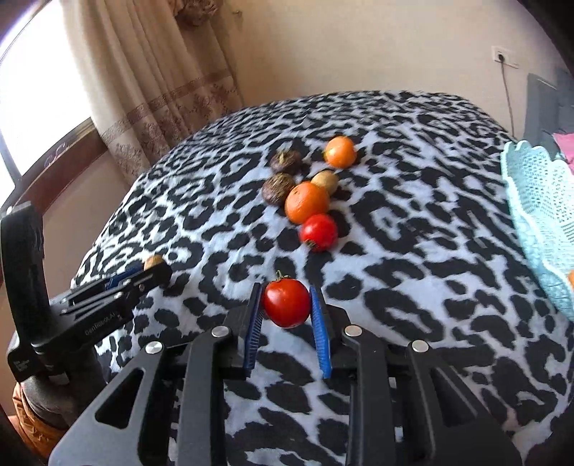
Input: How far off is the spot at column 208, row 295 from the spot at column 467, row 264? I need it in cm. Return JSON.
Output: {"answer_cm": 21.6}
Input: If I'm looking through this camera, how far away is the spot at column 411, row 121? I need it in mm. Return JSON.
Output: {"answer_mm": 279}
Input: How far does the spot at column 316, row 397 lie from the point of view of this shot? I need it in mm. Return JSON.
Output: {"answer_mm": 103}
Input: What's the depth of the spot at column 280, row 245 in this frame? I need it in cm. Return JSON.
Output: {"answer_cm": 19.4}
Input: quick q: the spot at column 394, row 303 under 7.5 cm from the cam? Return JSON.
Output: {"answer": false}
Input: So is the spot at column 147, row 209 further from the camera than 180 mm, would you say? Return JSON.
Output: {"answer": true}
